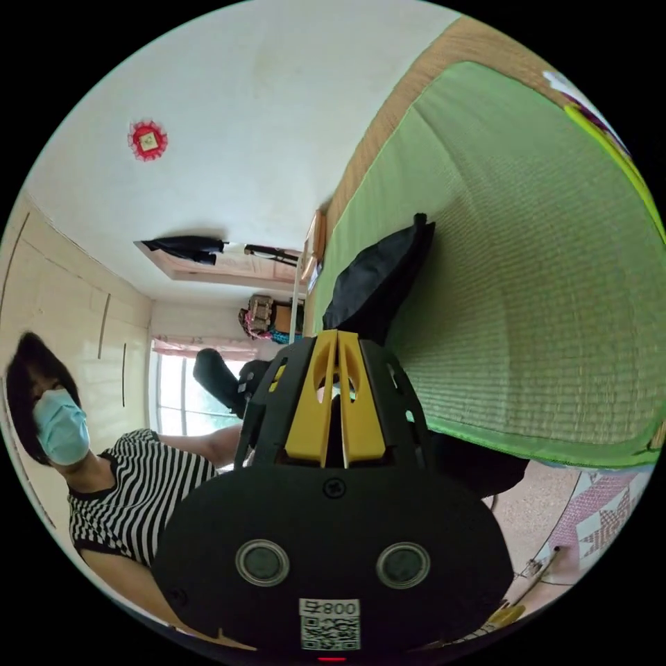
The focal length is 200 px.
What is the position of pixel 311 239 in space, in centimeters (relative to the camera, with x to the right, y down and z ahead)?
(-21.9, -83.3, 153.6)

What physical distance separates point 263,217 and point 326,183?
723 millimetres

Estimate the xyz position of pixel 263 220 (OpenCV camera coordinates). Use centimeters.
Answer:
(-72.7, -114.3, 164.4)

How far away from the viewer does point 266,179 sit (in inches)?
45.48

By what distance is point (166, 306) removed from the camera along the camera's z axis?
3677mm

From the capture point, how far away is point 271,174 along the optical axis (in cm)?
111.4

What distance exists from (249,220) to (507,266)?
207.1cm

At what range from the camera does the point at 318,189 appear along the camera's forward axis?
129.9 cm

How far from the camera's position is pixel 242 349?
419.1 cm

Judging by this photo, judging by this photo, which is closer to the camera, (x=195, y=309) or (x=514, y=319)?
(x=514, y=319)

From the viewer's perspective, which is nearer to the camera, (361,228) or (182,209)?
(361,228)

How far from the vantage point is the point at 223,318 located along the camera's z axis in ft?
13.656

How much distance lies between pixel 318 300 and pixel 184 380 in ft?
15.249

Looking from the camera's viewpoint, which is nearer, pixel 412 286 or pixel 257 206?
pixel 412 286

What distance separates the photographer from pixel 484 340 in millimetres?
286

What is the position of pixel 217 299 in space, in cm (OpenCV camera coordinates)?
(-266.0, -86.1, 383.7)

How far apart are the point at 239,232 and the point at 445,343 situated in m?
2.207

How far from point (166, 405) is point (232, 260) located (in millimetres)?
4254

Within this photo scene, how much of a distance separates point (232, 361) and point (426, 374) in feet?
15.422

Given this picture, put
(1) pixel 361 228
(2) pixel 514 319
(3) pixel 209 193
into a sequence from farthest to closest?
(3) pixel 209 193 → (1) pixel 361 228 → (2) pixel 514 319

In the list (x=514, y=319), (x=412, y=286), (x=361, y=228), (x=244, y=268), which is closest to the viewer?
(x=514, y=319)

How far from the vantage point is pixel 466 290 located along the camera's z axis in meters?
0.326

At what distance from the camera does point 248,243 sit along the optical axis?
79.52 inches
